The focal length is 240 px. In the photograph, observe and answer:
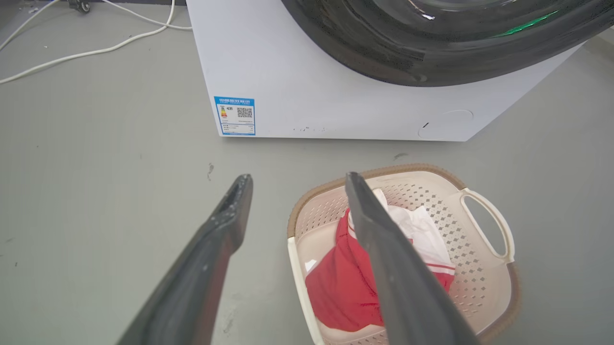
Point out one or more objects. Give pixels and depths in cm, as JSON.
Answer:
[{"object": "basket", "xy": [479, 268], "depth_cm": 35.9}]

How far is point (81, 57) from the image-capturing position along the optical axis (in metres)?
0.652

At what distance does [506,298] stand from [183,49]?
0.949 m

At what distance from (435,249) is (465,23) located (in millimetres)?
354

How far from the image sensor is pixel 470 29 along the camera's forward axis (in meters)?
0.291

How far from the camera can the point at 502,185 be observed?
561mm

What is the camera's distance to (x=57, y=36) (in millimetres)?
688

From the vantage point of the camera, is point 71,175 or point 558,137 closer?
point 71,175

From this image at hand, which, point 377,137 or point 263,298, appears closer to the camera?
point 263,298

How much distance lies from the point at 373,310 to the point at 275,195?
269mm

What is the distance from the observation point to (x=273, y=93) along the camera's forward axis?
1.364 feet

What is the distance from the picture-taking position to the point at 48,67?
61.9 cm

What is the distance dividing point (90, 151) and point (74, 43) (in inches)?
17.90

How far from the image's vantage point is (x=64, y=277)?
37.4cm

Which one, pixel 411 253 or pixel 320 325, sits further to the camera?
pixel 320 325

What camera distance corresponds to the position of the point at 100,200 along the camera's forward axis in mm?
448

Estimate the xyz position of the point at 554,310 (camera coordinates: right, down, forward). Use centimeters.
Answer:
(48.1, 28.3, 41.7)

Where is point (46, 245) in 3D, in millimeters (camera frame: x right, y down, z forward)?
(-466, 145, 394)
